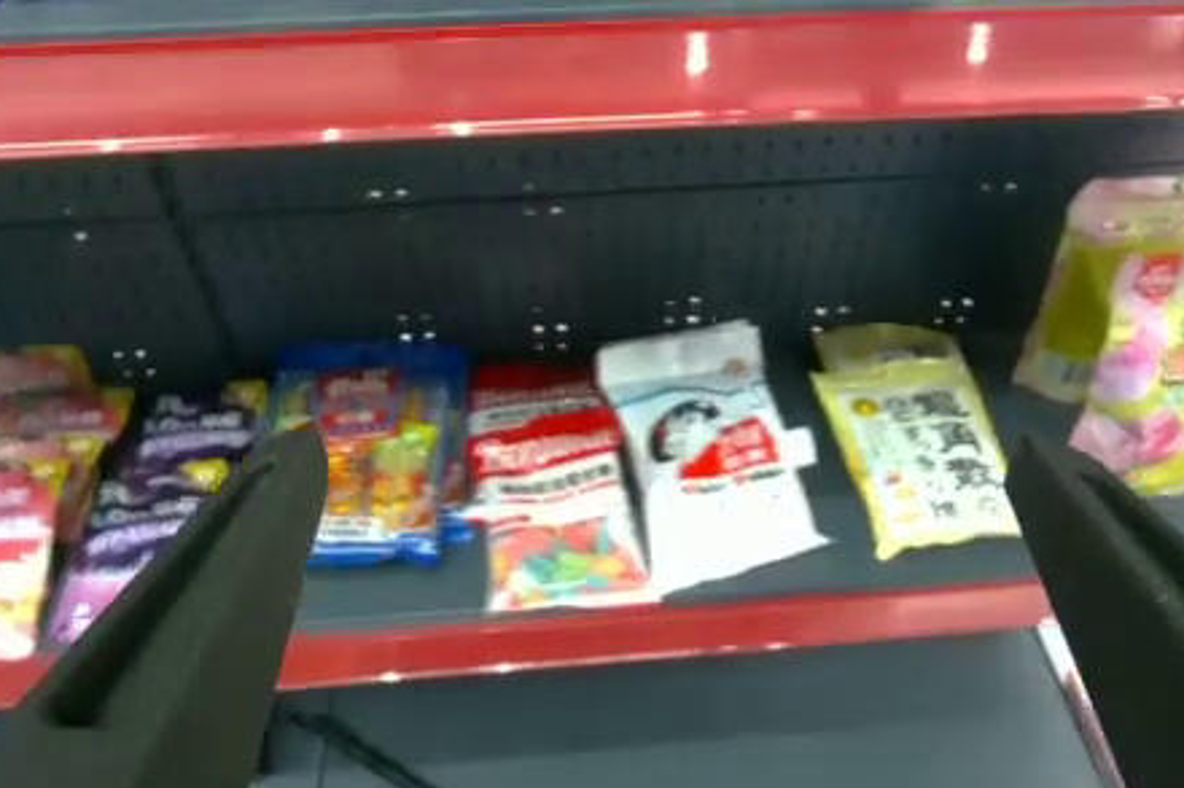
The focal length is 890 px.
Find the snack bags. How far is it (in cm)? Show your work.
Location: (552, 525)
Edges: (470, 502), (623, 473)
Apparent span = √((623 − 470)² + (502 − 473)²) = 156 px
True span ≈ 12.0 cm
Depth = focal length × true span / apparent span = 890 × 12.0 / 156 = 68.5 cm
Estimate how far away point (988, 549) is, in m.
0.676
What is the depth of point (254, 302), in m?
0.759
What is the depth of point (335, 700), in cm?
101.1
